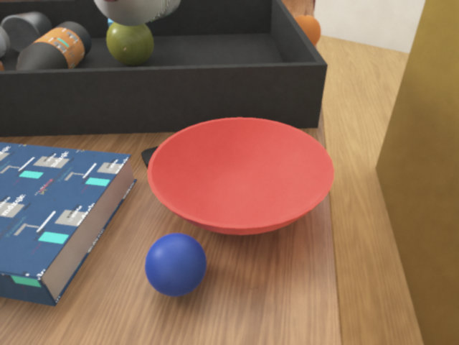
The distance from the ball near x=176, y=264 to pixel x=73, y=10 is 66 cm.
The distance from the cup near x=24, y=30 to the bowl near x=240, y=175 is 59 cm.
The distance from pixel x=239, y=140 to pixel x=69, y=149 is 16 cm.
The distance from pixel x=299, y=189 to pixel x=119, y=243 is 15 cm.
